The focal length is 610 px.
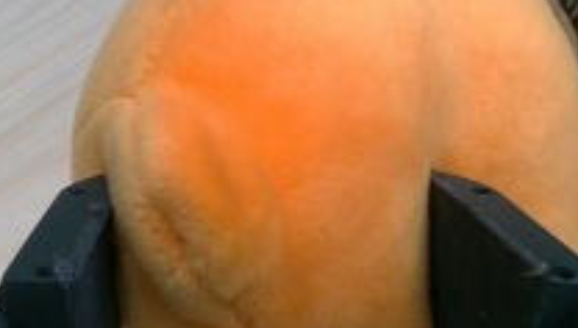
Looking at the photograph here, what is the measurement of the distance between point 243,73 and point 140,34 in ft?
0.060

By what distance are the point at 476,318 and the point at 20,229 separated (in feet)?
0.531

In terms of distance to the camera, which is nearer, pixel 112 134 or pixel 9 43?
pixel 112 134

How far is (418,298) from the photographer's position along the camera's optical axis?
0.092m

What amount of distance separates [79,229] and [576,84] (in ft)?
0.279

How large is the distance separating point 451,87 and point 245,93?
3.4 centimetres

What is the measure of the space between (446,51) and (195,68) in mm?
40

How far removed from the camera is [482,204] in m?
0.087

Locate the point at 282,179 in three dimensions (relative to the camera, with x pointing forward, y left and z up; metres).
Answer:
(0.083, 0.001, -0.002)

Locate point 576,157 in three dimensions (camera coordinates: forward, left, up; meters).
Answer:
(0.106, -0.047, 0.001)

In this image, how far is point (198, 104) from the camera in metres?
0.082

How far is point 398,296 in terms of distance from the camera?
9.0 centimetres

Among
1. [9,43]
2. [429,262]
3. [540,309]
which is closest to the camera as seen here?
[540,309]

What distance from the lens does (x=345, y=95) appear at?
86 mm

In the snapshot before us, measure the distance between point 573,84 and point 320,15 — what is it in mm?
48

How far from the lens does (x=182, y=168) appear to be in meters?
0.079

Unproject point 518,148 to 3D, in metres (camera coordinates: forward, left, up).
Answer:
(0.102, -0.036, 0.002)

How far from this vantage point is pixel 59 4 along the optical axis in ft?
1.018

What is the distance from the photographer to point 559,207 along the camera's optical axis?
10.5 cm

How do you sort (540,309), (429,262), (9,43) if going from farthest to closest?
1. (9,43)
2. (429,262)
3. (540,309)

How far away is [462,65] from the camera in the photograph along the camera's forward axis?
0.325 ft

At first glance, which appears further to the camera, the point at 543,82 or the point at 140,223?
the point at 543,82

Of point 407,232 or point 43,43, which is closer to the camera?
point 407,232
